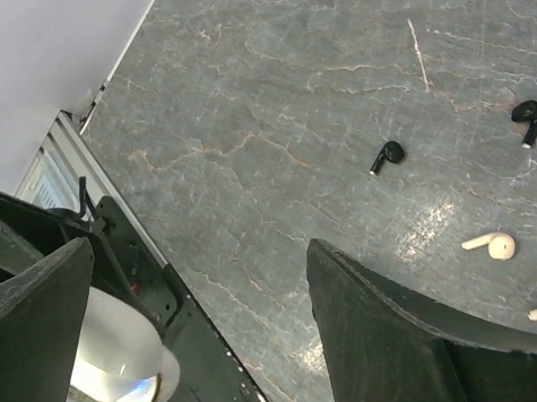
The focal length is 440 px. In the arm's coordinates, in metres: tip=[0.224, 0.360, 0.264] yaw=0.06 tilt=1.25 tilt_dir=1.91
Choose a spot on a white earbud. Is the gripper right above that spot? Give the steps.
White earbud: pixel (502, 245)
Where the gripper would land: (414, 284)
Gap right in the image ≈ 0.062 m
Gap up in the image ≈ 0.020 m
Image right, in the arm's axes = (cos(yaw), sin(yaw)) = (cos(0.06), sin(0.06)) = (0.998, 0.060)
Image up, in the arm's axes = (-sin(yaw), cos(yaw)) = (-0.060, 0.998)
Move = gap right × image right + gap up × image up = 0.062 × (0.998, 0.060) + 0.020 × (-0.060, 0.998) = (0.061, 0.024) m
New position = tip + move = (0.224, 0.360) + (0.061, 0.024) = (0.285, 0.384) m
Length of the move = √(0.061² + 0.024²) = 0.066 m
Lined up (within 0.02 m)? 0.066 ≥ 0.02, so no
